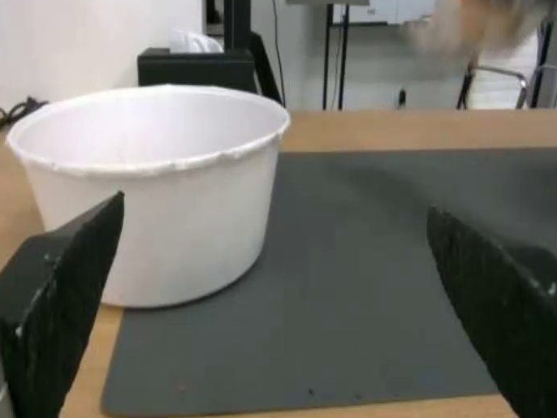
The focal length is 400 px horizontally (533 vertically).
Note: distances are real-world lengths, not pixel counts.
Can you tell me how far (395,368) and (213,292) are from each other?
13.3cm

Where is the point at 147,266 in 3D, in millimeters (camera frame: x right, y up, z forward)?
(-90, -30, 264)

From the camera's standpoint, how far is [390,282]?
0.335 m

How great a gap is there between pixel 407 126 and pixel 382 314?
50.6 cm

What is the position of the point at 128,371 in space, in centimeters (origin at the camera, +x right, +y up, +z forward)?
(-9.4, -7.6, 23.8)

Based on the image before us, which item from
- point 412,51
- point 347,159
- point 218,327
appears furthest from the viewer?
point 412,51

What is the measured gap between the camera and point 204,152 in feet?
1.403

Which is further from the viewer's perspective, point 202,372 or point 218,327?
point 218,327

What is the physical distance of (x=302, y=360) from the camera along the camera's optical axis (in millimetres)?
257

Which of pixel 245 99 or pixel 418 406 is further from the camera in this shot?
pixel 245 99

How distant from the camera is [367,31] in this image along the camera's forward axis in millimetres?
3097

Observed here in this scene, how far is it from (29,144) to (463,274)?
0.322 metres

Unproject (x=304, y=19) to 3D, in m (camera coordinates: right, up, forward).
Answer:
(0.184, 1.062, 2.981)

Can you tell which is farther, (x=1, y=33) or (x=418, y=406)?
(x=1, y=33)

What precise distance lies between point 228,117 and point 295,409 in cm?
25.6

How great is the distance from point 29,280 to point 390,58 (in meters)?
3.370

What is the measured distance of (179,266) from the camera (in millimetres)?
271

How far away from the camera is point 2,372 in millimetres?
66

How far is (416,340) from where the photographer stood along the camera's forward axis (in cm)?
28.1

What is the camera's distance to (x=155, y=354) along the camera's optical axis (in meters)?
0.250

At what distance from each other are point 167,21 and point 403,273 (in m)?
0.607

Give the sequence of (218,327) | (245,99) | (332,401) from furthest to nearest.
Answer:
(245,99), (218,327), (332,401)

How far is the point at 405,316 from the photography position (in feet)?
0.983
